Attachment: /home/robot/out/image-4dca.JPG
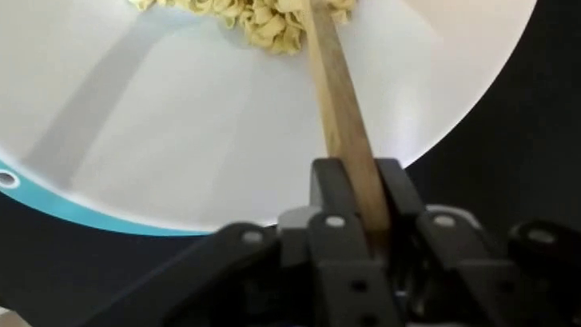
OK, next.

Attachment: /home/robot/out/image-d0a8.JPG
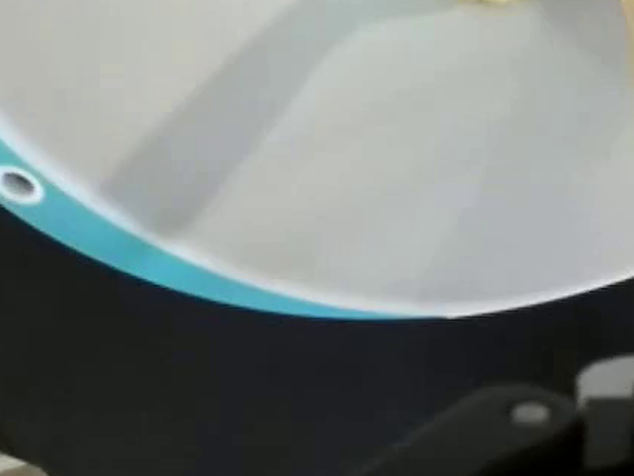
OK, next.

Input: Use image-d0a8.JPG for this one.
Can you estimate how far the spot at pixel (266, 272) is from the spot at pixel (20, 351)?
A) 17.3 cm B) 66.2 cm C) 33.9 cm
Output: C)
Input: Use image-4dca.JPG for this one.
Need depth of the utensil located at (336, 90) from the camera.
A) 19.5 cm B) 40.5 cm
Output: A)
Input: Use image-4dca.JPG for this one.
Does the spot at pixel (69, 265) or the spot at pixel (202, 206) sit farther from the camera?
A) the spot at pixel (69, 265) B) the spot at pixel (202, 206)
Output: A)
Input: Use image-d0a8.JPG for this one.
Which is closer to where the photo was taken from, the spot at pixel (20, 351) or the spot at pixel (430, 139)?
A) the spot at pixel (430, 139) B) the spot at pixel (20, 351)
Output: A)
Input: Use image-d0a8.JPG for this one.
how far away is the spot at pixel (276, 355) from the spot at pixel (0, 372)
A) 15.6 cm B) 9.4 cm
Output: A)
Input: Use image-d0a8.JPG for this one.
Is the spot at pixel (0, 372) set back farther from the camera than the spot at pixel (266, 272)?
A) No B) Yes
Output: B)
